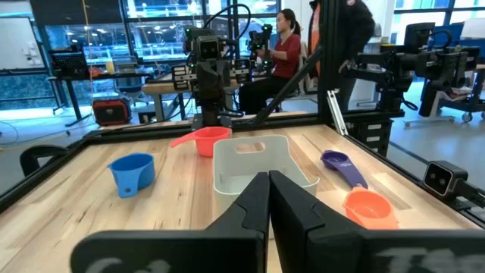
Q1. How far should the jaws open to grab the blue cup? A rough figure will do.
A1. 3 inches

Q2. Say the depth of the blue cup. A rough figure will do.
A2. 17 inches

